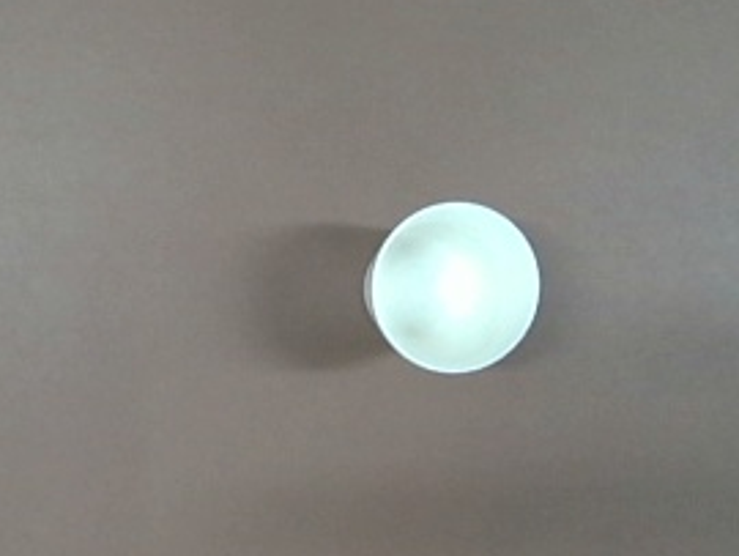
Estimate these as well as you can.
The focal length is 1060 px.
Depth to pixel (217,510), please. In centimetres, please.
Its depth is about 55.6 cm.
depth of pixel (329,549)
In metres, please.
0.566 m or so.
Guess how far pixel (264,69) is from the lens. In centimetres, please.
The depth is 56.3 cm.
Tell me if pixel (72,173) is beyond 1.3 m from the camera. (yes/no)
no
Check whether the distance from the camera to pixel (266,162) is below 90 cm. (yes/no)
yes
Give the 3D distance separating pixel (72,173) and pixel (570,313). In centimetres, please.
They're about 27.4 cm apart.
